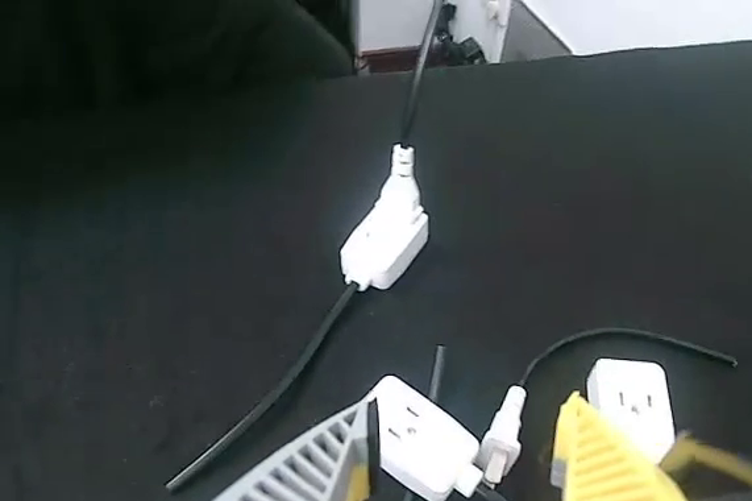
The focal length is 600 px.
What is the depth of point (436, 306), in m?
0.31
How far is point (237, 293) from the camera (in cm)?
30.7
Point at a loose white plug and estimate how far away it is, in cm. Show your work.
Position in the image: (501, 435)
Opposite edges: (490, 428), (521, 443)
Span in pixels = √((521 - 490)² + (443 - 428)²) = 34 px
Physical span ≈ 1.3 cm
Depth = focal length × physical span / span in pixels = 600 × 1.3 / 34 = 22.9 cm
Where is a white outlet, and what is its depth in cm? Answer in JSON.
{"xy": [420, 443], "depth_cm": 23.5}
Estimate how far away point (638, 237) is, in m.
0.34
